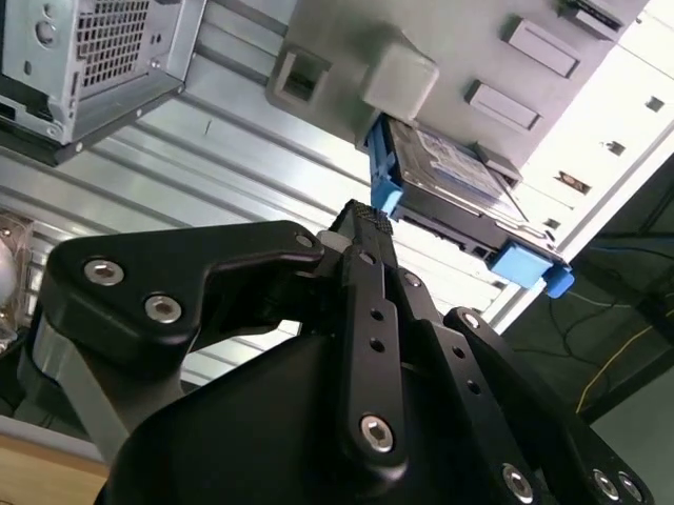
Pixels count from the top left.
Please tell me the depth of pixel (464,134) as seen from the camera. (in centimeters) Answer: About 33.3 cm from the camera.
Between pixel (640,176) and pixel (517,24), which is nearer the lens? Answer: It's pixel (517,24).
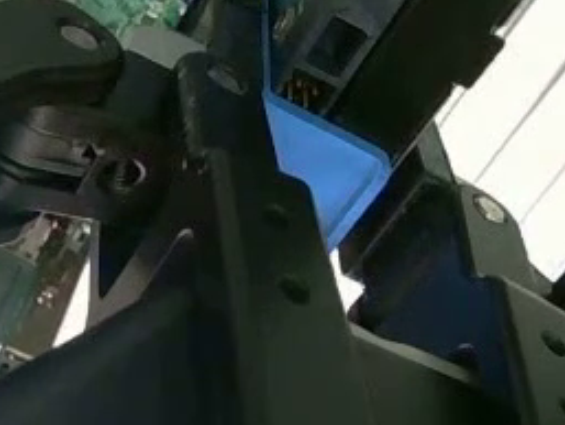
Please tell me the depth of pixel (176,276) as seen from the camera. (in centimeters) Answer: About 9.5 cm from the camera.
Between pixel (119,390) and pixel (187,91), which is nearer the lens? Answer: It's pixel (119,390).
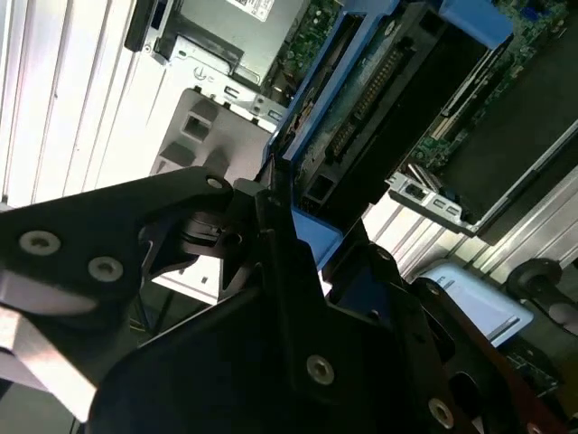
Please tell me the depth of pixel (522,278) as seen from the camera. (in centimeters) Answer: About 56.5 cm from the camera.
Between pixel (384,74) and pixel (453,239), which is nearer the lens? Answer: It's pixel (384,74).
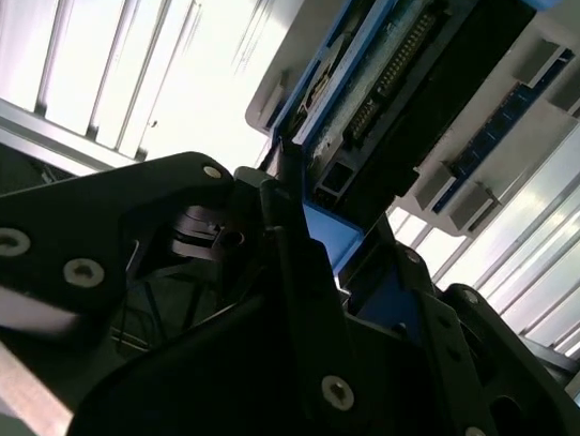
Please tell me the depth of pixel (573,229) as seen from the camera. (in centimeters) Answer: About 35.9 cm from the camera.
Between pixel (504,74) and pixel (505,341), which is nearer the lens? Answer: It's pixel (505,341).
